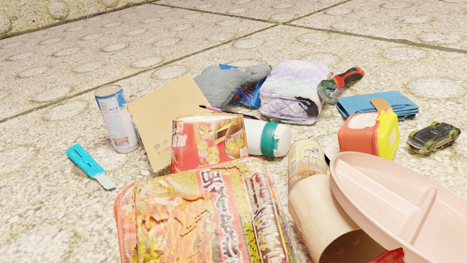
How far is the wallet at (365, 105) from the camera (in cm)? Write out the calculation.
Endpoints: (336, 104), (419, 107)
Physical size ≈ 16.9 cm
Size in pixels = √((419 - 336)² + (107 - 104)²) = 83 px
Focal length ≈ 330 px
Depth = focal length · physical size / size in pixels = 330 · 16.9 / 83 = 67.2 cm
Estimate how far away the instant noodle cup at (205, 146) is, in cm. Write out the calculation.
Endpoints: (171, 143), (247, 143)
Physical size ≈ 11.7 cm
Size in pixels = 247 - 171 = 76 px
Depth = focal length · physical size / size in pixels = 330 · 11.7 / 76 = 50.8 cm
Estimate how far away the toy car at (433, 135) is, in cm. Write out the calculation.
Endpoints: (410, 148), (456, 127)
Physical size ≈ 8.5 cm
Size in pixels = √((456 - 410)² + (148 - 127)²) = 51 px
Depth = focal length · physical size / size in pixels = 330 · 8.5 / 51 = 55.0 cm
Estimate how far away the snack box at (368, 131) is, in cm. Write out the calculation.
Endpoints: (337, 134), (399, 134)
Physical size ≈ 10.3 cm
Size in pixels = 399 - 337 = 62 px
Depth = focal length · physical size / size in pixels = 330 · 10.3 / 62 = 54.8 cm
